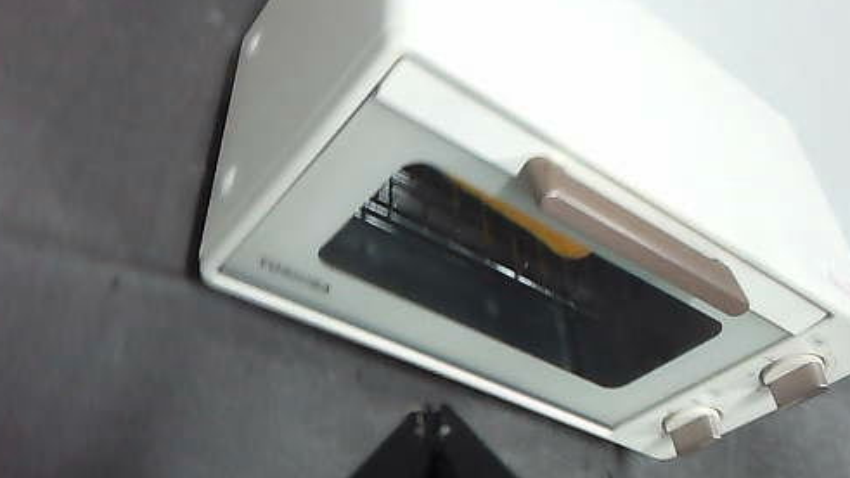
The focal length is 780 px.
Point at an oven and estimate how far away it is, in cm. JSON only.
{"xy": [558, 64], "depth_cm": 36.2}
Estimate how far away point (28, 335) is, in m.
0.347
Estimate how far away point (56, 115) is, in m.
0.422
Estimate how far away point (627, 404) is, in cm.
49.5
